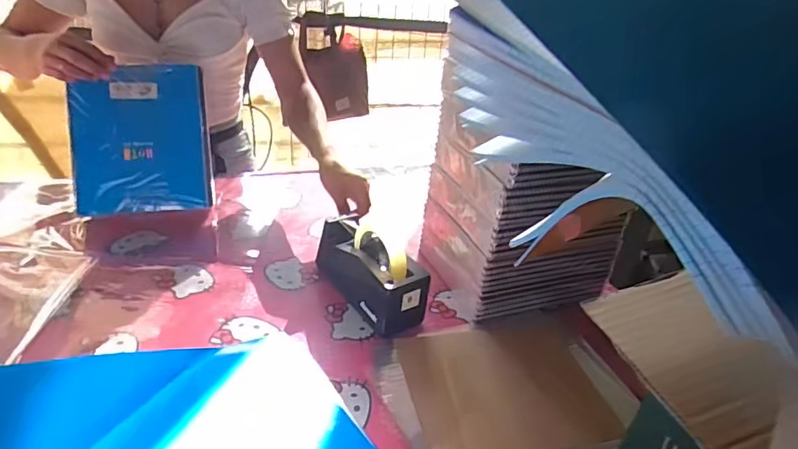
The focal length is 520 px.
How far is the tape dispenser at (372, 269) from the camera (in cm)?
78.8
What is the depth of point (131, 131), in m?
0.883
